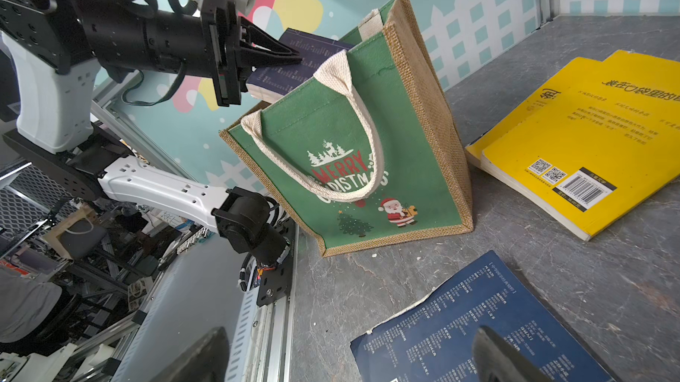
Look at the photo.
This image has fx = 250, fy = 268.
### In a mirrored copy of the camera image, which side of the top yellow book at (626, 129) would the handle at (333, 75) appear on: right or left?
right

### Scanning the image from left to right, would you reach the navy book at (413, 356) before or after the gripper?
after

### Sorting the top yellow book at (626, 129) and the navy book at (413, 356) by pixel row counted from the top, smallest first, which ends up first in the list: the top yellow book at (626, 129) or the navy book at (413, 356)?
the top yellow book

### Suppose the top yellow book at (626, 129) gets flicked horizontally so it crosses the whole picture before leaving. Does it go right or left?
left

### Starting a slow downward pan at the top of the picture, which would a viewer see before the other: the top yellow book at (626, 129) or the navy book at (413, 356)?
the top yellow book

